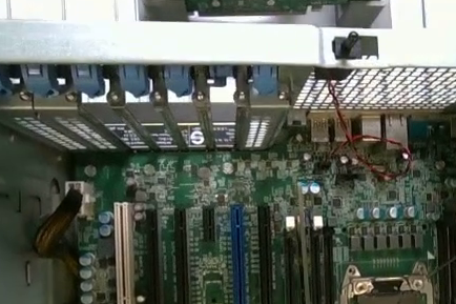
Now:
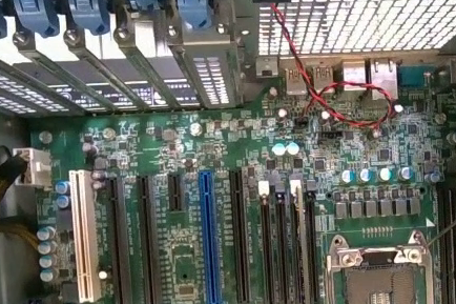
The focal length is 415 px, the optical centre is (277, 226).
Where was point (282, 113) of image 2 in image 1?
[306, 156]
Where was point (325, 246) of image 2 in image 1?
[340, 275]
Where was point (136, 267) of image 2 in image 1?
[169, 292]
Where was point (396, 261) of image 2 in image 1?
[402, 289]
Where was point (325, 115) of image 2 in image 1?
[344, 159]
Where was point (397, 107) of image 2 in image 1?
[404, 155]
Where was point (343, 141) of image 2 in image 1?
[357, 182]
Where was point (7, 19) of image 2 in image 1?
[106, 81]
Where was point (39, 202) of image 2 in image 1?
[81, 230]
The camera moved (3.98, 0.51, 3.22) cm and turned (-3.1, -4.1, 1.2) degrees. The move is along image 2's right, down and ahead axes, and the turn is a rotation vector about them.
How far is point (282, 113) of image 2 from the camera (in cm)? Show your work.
Same point in image 1: (306, 156)
Lens distortion: small
Corrected for the turn = (306, 156) rotated by (3.1, 4.1, -1.2) degrees = (335, 131)
Disparity in x = 335 - 282 = 53 px
Pixels from centre = 335 - 277 = 58 px
Depth = (focal length · move right - pixels from centre · move ahead) / disparity = (415 · 3.98 - 58 · 3.22) / 53 = (1651.7 - 186.76) / 53 = 1464.94 / 53 = 27.6 cm
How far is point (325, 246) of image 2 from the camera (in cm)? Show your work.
Same point in image 1: (340, 275)
Lens distortion: small
Corrected for the turn = (340, 275) rotated by (3.1, 4.1, -1.2) degrees = (371, 251)
Disparity in x = 371 - 325 = 46 px
Pixels from centre = 371 - 277 = 94 px
Depth = (focal length · move right - pixels from centre · move ahead) / disparity = (415 · 3.98 - 94 · 3.22) / 46 = (1651.7 - 302.68) / 46 = 1349.02 / 46 = 29.3 cm
